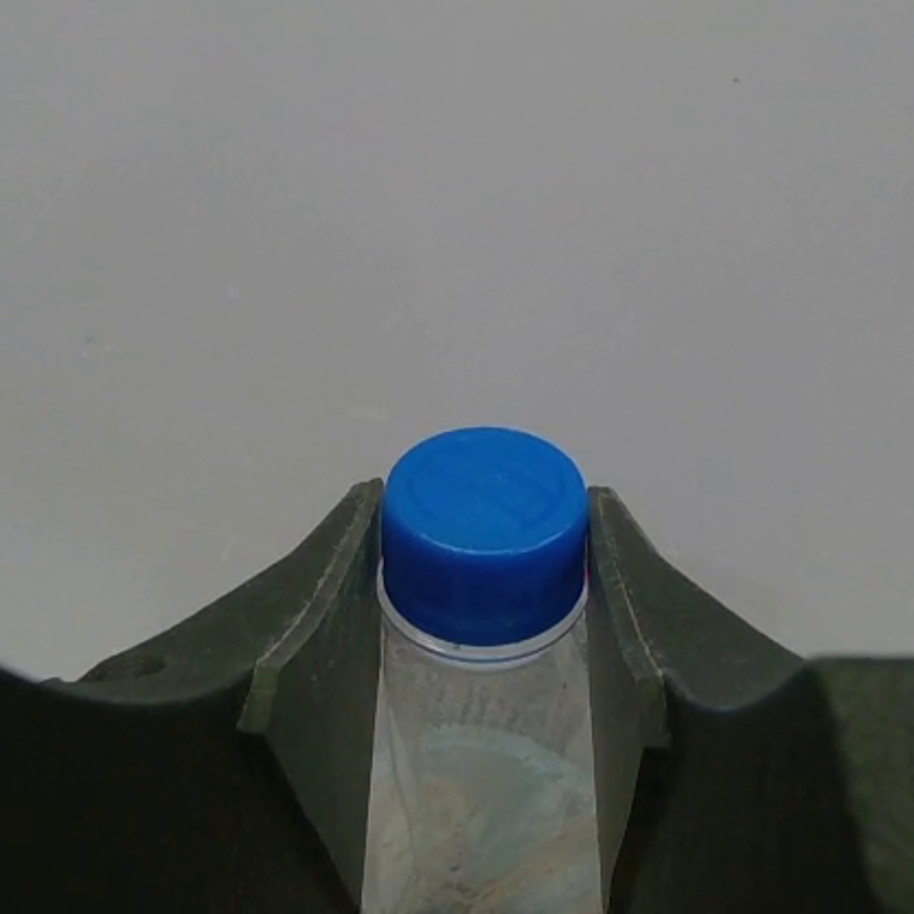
The distance from the camera to the blue-capped bottle is 5.7 inches.
